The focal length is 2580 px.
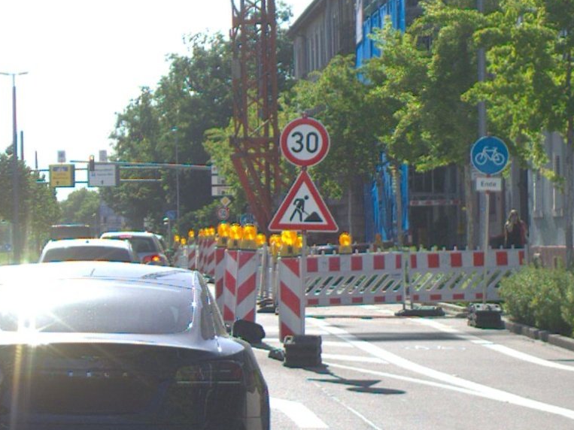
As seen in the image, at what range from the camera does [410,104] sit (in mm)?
61001

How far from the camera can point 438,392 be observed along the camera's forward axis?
2684 centimetres

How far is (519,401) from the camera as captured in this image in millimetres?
25684

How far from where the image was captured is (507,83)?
157 feet

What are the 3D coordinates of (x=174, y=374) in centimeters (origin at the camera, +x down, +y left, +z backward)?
(79, 56, -1285)

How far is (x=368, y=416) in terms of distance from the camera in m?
23.3

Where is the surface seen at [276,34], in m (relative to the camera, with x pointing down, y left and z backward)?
(-5.40, 0.33, -77.98)

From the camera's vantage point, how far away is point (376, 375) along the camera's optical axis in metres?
29.3

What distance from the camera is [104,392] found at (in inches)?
512

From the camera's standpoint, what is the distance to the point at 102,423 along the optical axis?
12764 mm

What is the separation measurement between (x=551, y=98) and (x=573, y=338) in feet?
19.9

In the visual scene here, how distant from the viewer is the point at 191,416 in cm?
1300

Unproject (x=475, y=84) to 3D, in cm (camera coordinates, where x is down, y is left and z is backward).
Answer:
(-247, -358, -4975)
